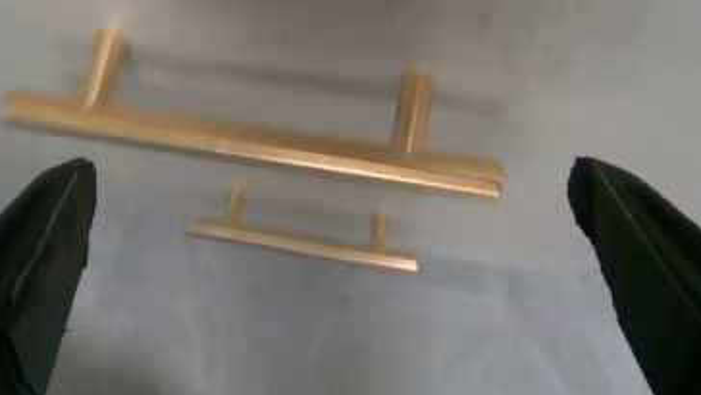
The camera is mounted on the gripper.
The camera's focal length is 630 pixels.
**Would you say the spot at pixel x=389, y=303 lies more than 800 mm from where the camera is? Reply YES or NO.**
NO.

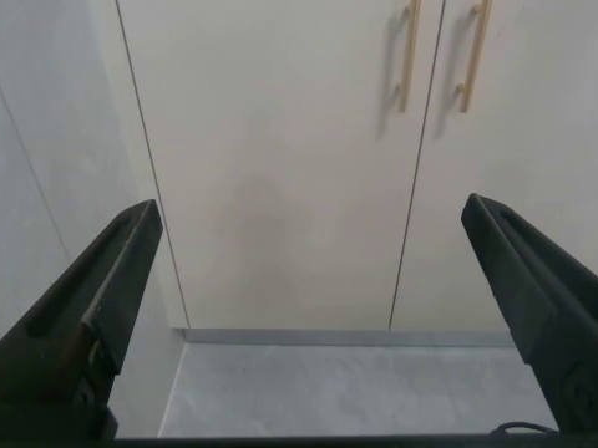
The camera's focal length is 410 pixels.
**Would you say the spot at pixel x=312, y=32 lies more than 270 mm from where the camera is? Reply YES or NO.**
YES.

